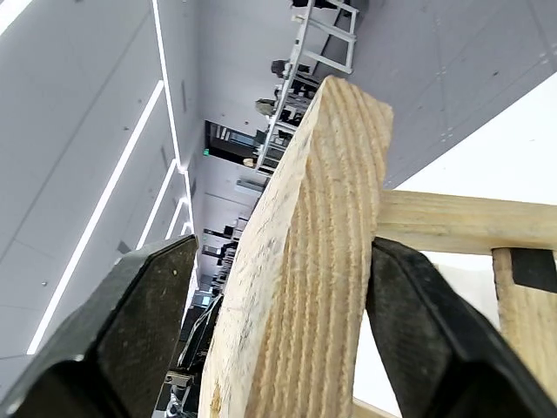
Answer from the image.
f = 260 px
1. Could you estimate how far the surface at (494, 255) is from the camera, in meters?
It's about 0.133m away.
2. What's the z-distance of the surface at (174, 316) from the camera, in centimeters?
8.5cm.
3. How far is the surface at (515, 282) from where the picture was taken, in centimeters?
The depth is 12.6cm.
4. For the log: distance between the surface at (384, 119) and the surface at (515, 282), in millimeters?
Straight line: 103mm.
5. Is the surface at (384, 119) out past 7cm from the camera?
yes
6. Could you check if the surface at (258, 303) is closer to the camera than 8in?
yes
